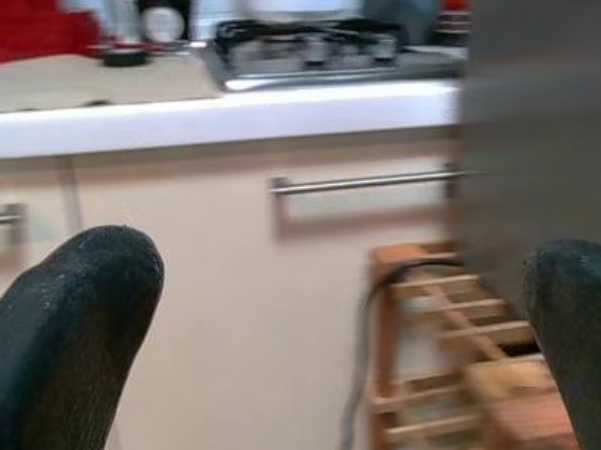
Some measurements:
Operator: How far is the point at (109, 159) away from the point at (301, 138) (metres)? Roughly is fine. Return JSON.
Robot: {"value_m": 0.18}
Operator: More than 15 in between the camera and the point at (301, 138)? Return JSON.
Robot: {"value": true}
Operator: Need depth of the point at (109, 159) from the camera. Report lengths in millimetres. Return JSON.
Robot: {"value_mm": 552}
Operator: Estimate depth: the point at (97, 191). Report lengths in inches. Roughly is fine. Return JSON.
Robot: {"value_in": 22}
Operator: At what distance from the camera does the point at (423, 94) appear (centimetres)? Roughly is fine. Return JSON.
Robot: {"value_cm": 57}
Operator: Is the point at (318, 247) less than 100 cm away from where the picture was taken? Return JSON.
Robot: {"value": true}
